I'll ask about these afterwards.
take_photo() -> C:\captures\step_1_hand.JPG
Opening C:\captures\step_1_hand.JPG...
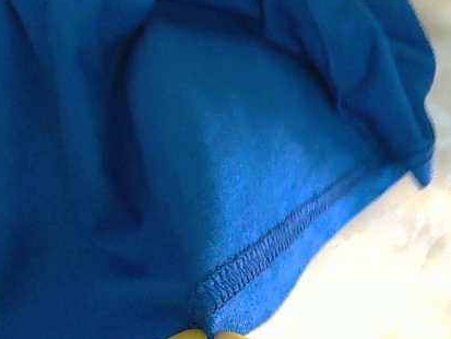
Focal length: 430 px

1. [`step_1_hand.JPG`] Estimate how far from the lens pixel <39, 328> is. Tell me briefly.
16.4 cm.
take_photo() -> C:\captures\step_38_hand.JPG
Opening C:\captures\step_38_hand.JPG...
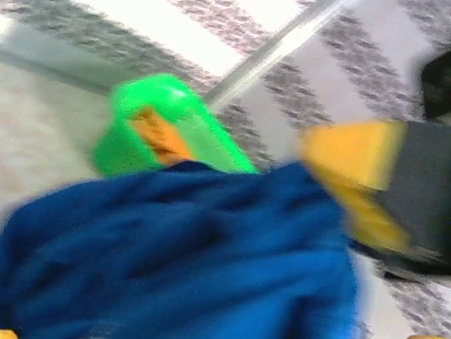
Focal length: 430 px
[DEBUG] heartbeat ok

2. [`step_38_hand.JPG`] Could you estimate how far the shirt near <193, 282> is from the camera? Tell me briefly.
16.3 cm.
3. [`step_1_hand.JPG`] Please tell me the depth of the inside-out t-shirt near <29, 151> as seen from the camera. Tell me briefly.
Roughly 17.8 cm.
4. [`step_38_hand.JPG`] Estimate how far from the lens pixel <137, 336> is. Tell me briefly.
Somewhere near 16.5 cm.
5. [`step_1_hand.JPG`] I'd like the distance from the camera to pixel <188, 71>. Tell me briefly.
Estimated at 17.6 cm.
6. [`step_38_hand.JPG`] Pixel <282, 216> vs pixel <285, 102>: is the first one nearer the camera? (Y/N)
Y.
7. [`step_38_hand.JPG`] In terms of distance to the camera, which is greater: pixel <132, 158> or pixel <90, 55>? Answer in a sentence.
It would be pixel <90, 55>.
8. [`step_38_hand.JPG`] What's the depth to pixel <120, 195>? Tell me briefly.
Around 21.7 cm.
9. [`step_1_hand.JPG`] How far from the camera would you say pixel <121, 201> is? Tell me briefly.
Around 17.3 cm.
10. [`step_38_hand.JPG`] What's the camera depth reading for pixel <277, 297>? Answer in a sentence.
That's 16.3 cm.
